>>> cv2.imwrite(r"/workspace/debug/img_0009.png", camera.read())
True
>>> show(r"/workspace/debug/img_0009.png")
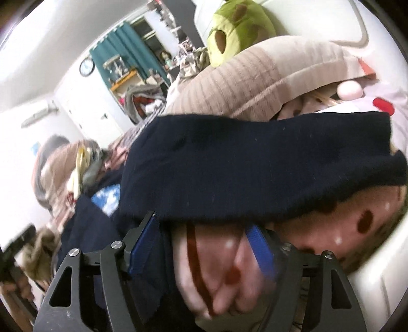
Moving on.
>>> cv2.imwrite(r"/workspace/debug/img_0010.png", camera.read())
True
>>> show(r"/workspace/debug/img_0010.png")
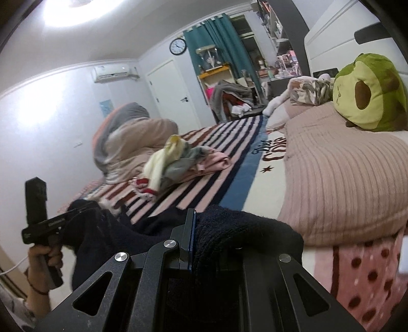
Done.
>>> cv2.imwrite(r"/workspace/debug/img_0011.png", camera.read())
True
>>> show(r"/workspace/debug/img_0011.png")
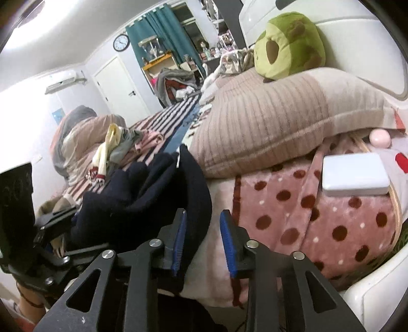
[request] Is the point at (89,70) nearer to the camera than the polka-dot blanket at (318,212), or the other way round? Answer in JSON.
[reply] {"result": "polka-dot blanket at (318,212)"}
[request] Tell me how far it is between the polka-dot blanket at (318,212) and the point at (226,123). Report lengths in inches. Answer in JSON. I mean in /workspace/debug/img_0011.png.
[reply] {"result_in": 7.4}
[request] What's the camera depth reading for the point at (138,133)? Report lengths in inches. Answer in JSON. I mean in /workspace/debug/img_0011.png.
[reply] {"result_in": 23.2}
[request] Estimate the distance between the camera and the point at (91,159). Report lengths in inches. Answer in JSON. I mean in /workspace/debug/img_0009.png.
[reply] {"result_in": 20.6}
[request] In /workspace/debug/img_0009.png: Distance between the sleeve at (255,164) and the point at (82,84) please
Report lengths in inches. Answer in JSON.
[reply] {"result_in": 150.3}
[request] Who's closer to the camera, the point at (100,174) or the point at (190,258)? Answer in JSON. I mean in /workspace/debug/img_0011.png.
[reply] {"result": "point at (190,258)"}
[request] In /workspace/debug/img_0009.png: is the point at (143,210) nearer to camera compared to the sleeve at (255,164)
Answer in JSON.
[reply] {"result": false}
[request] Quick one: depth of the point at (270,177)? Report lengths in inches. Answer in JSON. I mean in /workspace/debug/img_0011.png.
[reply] {"result_in": 8.4}
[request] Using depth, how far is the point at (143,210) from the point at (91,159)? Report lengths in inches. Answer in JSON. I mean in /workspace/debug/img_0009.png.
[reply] {"result_in": 21.3}
